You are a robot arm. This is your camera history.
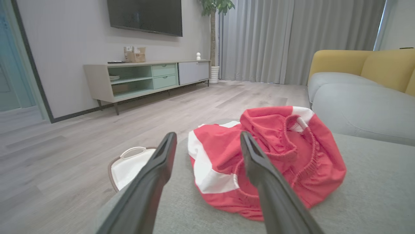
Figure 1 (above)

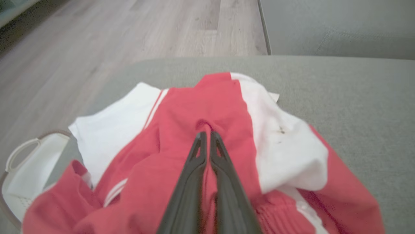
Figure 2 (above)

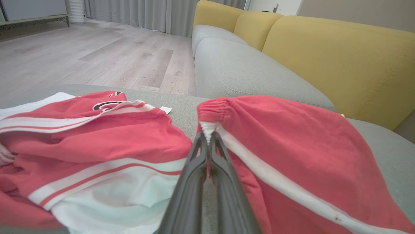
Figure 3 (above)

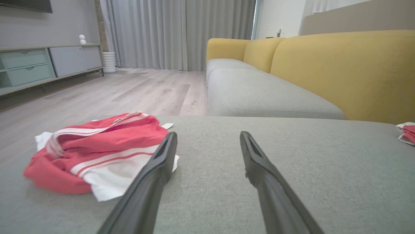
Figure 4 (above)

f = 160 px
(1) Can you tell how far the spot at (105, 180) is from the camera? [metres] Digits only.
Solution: 0.18
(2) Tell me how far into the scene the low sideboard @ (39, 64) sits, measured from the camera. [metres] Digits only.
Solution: 1.50
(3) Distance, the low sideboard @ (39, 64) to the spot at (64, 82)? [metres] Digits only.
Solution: 0.73
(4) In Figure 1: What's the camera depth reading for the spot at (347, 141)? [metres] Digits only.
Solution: 0.36
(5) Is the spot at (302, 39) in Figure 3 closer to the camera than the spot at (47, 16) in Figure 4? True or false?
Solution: True.
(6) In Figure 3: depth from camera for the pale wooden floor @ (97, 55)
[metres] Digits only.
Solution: 1.43
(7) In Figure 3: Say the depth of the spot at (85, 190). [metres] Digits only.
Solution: 0.12
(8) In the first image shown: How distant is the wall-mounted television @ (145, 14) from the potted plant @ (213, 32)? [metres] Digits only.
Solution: 1.49
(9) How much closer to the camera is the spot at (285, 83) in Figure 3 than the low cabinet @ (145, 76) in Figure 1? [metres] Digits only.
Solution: 1.26
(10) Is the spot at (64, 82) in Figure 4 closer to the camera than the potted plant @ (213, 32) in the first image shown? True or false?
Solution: True.
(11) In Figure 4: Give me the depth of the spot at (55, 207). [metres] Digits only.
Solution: 0.18
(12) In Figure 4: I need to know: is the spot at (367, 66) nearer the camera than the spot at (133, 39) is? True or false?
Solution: True.
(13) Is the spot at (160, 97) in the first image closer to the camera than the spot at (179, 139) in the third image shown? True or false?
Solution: False.
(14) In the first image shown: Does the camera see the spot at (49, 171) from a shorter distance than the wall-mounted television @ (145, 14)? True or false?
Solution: True.
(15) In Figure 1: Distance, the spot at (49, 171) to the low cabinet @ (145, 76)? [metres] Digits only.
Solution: 1.40
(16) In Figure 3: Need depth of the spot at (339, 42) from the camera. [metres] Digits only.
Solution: 0.75
